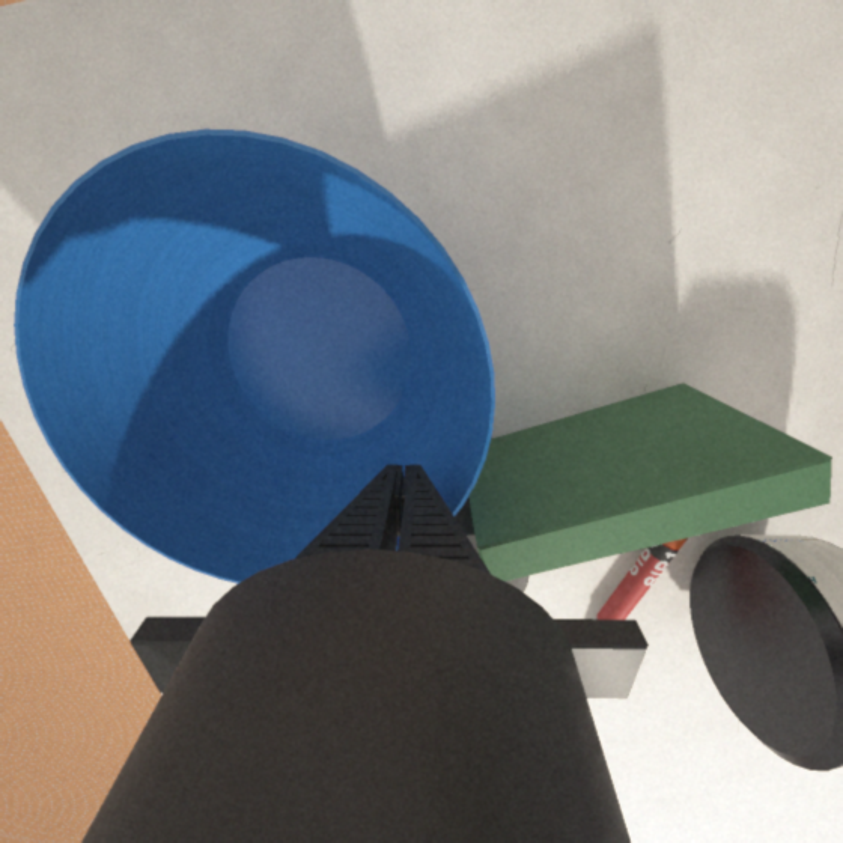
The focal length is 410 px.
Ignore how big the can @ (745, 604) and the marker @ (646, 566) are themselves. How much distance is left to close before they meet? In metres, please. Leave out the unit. 0.011
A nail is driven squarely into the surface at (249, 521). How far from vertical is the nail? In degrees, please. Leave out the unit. 75
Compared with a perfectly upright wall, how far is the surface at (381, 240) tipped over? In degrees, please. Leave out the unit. 25
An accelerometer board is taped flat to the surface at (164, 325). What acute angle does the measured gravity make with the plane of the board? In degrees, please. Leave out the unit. 26
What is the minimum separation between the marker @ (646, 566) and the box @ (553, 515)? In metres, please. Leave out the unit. 0.053
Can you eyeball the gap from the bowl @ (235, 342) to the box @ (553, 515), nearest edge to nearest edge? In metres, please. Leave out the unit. 0.011
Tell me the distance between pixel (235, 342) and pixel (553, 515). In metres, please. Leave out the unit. 0.140
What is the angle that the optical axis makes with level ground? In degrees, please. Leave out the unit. 68
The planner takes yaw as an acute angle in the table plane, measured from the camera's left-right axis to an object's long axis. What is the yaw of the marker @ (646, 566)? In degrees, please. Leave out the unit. 69
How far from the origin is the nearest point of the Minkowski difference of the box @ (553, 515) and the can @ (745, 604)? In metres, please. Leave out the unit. 0.050
